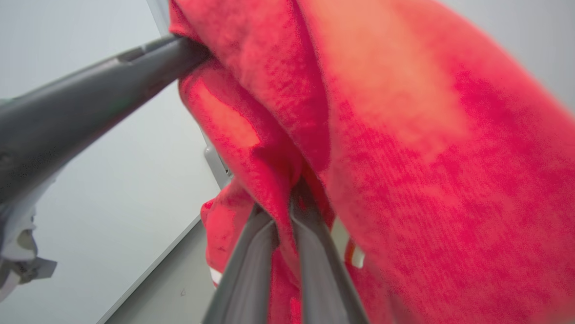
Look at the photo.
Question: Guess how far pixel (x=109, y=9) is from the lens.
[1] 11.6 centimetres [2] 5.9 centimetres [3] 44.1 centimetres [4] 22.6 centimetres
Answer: [3] 44.1 centimetres

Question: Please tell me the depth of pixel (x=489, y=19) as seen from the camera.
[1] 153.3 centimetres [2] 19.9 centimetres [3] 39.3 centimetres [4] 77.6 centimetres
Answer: [3] 39.3 centimetres

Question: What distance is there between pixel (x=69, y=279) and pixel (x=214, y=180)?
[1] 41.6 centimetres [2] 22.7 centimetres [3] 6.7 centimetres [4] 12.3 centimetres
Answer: [1] 41.6 centimetres

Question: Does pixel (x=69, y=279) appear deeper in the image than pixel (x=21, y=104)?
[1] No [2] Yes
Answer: [2] Yes

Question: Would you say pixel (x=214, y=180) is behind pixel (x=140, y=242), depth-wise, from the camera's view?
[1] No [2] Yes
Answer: [2] Yes

